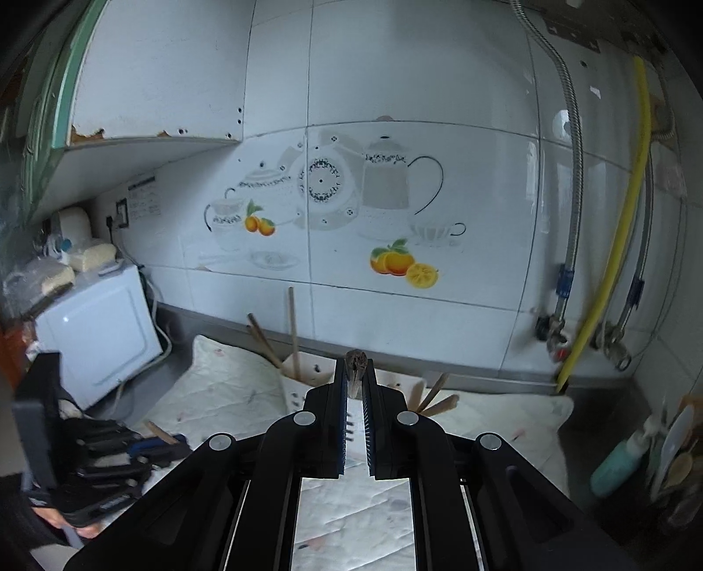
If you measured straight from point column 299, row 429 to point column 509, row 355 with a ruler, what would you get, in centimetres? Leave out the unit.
41.0
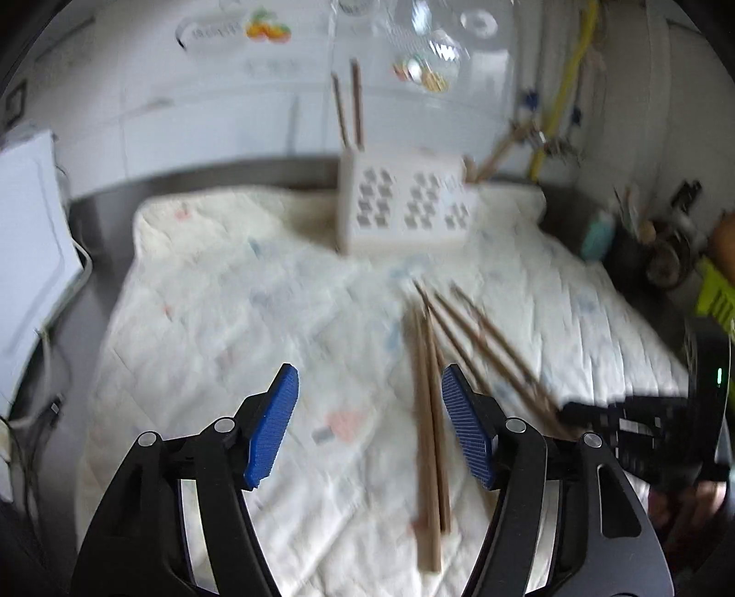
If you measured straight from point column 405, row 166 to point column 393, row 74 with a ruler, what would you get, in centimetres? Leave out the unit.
19.6
